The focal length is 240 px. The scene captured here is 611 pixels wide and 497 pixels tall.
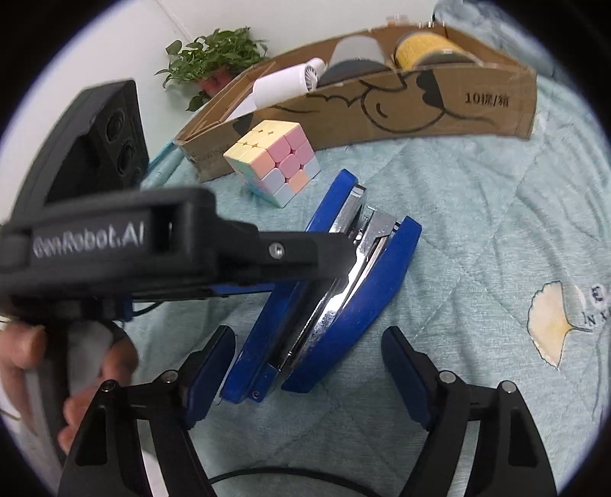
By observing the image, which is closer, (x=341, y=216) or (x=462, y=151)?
(x=341, y=216)

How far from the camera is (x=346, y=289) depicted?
0.116 metres

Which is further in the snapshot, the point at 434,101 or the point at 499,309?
the point at 434,101

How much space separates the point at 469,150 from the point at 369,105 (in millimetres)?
96

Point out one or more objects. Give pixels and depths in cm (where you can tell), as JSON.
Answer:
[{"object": "potted plant", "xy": [214, 57]}, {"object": "stapler", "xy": [325, 301], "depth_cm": 11.6}, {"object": "long cardboard box", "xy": [401, 103], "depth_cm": 15.4}]

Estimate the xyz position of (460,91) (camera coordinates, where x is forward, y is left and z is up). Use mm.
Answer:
(122, -126, 141)

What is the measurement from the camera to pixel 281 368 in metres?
0.117

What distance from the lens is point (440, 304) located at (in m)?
0.110

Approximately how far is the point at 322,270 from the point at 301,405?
0.079 metres

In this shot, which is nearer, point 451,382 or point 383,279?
point 451,382

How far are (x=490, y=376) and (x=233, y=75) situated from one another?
1.177m

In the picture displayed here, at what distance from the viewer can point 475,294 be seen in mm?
103

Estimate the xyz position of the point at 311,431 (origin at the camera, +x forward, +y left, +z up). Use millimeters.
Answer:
(103, -2, -91)

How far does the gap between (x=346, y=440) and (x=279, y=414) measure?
0.136ft

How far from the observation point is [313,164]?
0.200 meters

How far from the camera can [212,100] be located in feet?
1.061

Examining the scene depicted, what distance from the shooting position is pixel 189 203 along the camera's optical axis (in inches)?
1.65

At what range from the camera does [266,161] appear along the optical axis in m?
0.170
